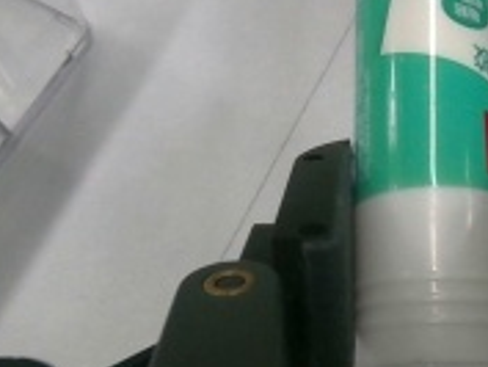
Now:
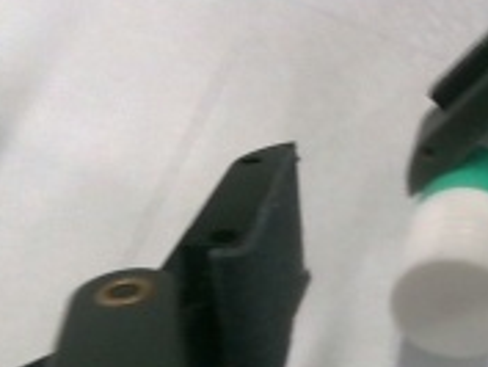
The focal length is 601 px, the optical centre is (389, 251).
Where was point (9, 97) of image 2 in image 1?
[155, 26]
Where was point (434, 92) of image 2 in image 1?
moved
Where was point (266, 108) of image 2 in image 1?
hidden
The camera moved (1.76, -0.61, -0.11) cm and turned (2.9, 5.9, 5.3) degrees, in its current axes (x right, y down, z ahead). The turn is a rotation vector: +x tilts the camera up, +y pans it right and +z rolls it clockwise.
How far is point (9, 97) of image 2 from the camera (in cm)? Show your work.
Match in image 1: (155, 26)
Lens distortion: small
Corrected for the turn = (155, 26) rotated by (-2.9, -5.9, -5.3) degrees = (66, 76)
Shift in x = 66 − 9 = 57 px
Pixels from centre = 66 − 389 = -323 px
Depth = (focal length × move right − pixels from centre × move ahead) ÷ shift = (601 × 1.76 − (-323) × (-0.11)) ÷ 57 = (1057.76 − 35.53) ÷ 57 = 1022.23 ÷ 57 = 17.9 cm
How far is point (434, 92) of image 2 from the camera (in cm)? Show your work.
Match in image 1: it moved, so can't triangulate
Estimated depth ≈ 13.7 cm
